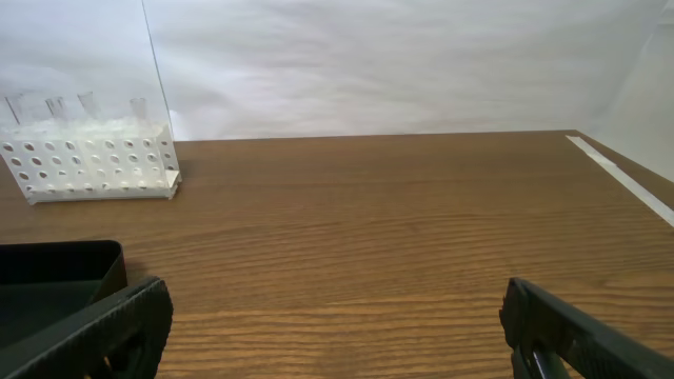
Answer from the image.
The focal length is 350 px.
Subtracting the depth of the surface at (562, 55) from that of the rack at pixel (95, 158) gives -190 mm.
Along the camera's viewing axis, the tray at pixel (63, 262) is 313 mm out.
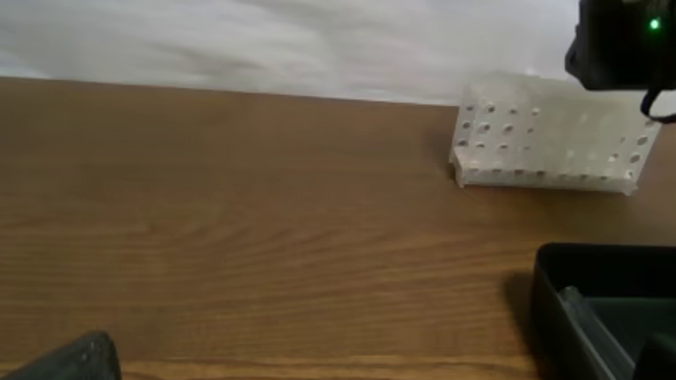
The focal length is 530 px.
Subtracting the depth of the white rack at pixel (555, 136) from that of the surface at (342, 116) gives 122 mm.
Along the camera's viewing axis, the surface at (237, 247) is 390 mm out.
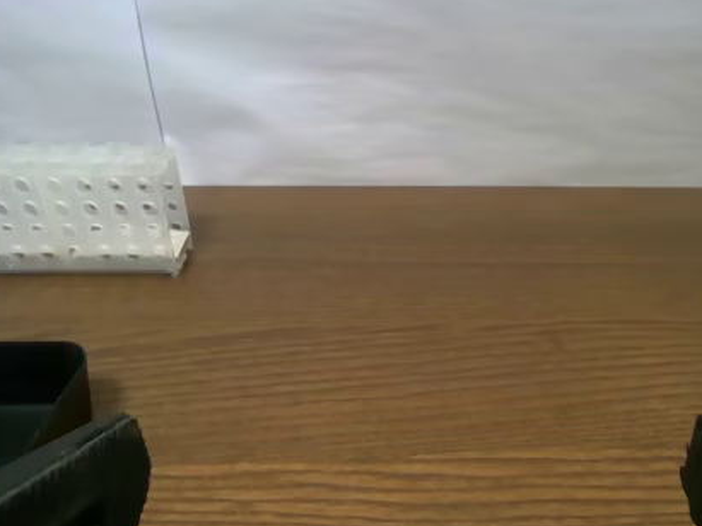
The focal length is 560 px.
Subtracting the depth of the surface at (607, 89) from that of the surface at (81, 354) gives -250 mm.
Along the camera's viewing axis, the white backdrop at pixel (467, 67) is 570 mm out.
